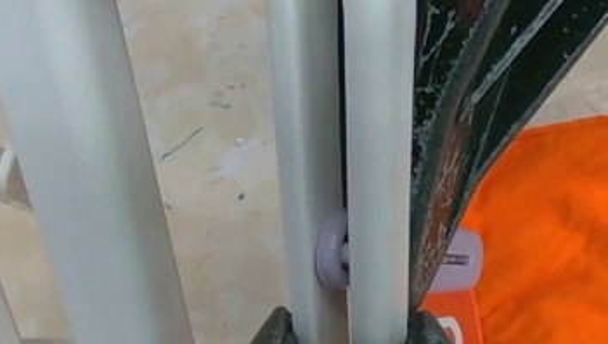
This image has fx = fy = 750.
[INFO] the surface at column 572, row 194 camera distance: 30 centimeters
[INFO] depth margin the surface at column 584, row 180 over the surface at column 463, row 54: 18 centimeters
[INFO] the surface at column 582, row 152 distance from lens: 30 centimeters
[INFO] depth of the surface at column 290, row 133: 11 centimeters
[INFO] depth of the surface at column 78, row 56: 13 centimeters
[INFO] measured depth of the surface at column 278, row 113: 11 centimeters
[INFO] distance between the surface at column 278, row 113 and the surface at column 584, row 180: 22 centimeters
